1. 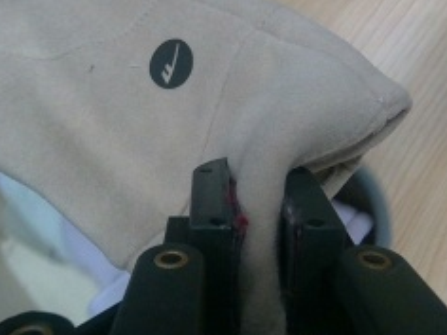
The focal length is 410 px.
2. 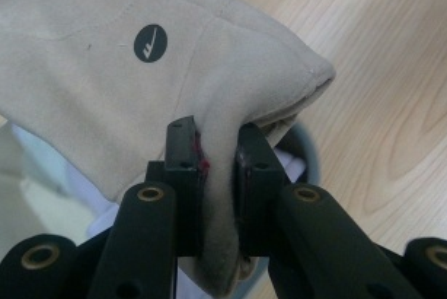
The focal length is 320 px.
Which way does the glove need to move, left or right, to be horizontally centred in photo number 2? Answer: right
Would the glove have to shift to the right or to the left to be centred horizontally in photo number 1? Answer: right
